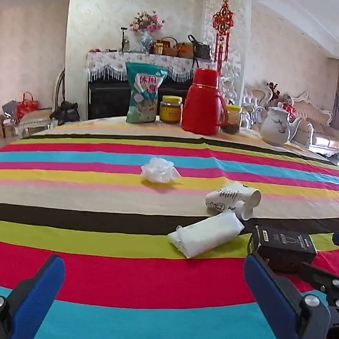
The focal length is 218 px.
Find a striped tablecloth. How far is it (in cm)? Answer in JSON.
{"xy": [120, 281], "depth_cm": 21.1}
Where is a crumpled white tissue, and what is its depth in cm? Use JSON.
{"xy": [159, 170], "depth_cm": 38.1}
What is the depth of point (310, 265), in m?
0.15
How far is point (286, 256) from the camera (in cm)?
21.1
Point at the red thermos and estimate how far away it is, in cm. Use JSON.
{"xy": [203, 101], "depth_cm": 66.6}
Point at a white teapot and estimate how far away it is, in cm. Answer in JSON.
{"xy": [278, 126], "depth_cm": 67.7}
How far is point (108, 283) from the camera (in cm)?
20.6
